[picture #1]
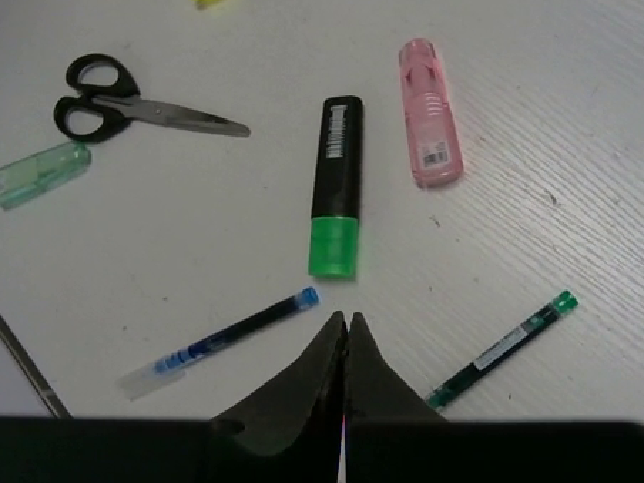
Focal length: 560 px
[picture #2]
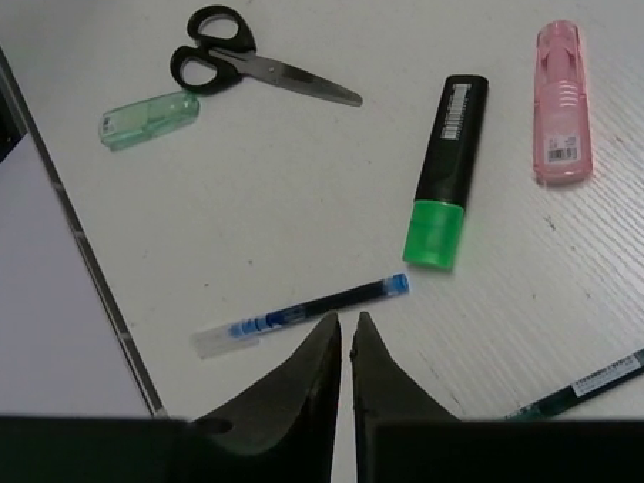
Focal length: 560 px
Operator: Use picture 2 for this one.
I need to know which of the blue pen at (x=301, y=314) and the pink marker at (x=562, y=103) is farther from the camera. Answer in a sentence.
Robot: I think the blue pen.
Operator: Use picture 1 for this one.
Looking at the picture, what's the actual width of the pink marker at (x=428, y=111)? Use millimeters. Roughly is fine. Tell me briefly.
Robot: Roughly 26 millimetres.
